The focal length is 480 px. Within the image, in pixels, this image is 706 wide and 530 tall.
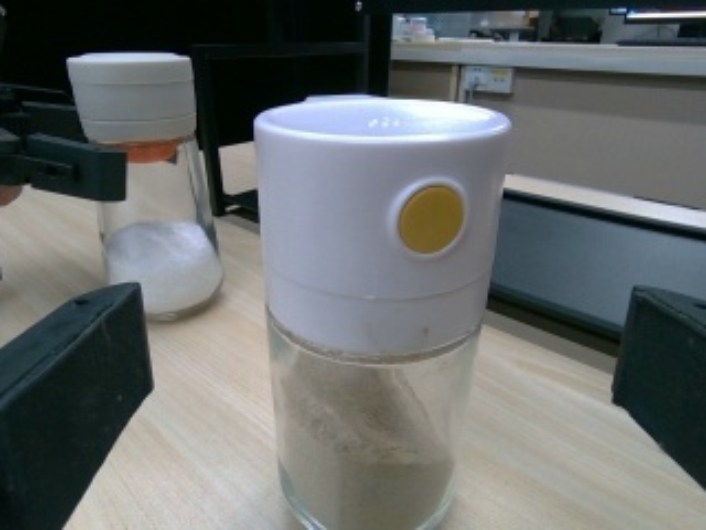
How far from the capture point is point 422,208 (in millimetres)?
99

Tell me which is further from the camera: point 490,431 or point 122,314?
point 490,431

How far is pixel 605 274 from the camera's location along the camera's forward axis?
0.321 meters

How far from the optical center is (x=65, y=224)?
1.358ft

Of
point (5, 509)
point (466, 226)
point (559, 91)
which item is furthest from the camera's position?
point (559, 91)

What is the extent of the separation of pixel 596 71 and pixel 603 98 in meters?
0.080

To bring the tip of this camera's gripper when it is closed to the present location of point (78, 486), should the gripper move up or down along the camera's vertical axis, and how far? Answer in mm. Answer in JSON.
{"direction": "down", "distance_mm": 26}

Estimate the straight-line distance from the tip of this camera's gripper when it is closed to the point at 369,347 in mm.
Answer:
13

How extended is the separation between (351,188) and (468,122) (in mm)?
33

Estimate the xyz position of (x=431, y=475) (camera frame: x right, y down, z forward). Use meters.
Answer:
(0.023, 0.063, 0.144)

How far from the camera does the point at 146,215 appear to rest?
0.246m

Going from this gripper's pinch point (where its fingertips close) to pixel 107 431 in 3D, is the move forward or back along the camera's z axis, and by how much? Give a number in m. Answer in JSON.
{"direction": "back", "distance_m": 0.036}

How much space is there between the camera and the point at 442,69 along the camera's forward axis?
167.8cm

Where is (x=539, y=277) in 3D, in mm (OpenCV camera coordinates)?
(122, 8, 318)

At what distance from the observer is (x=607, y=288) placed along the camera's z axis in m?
0.304

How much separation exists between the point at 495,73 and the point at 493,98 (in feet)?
0.271

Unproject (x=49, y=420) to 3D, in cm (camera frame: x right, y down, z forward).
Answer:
(-4.0, 2.1, 6.2)

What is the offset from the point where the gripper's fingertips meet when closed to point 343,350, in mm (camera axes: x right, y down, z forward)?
(-7, 14, 4)

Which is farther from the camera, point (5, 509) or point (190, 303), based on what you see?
point (190, 303)

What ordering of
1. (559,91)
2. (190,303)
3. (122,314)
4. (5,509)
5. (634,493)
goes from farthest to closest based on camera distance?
(559,91) > (190,303) > (634,493) > (122,314) > (5,509)

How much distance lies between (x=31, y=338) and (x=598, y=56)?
164.5 cm

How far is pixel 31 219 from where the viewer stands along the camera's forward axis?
420mm

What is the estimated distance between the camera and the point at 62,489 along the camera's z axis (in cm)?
6.4

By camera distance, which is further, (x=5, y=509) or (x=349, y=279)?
(x=349, y=279)

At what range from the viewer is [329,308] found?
0.112 m

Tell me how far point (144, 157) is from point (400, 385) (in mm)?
181

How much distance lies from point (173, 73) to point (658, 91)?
1.533m
